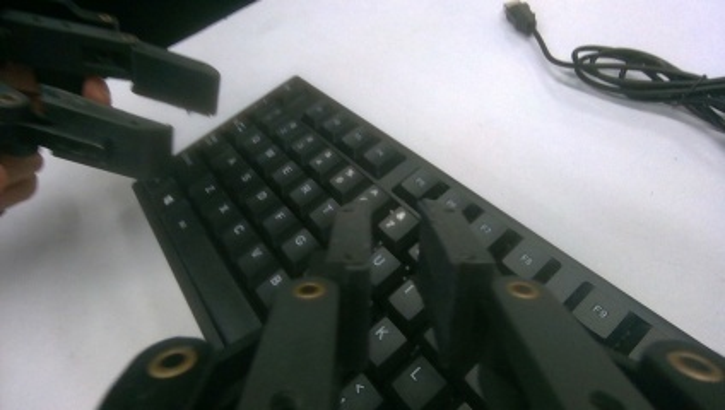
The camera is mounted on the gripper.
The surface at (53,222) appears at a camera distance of 24.0 centimetres.
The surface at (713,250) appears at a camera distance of 15.0 centimetres.
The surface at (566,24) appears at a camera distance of 26.4 centimetres.
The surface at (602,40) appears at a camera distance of 24.7 centimetres.
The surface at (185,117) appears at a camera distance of 28.7 centimetres.
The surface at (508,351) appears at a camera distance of 6.1 centimetres.
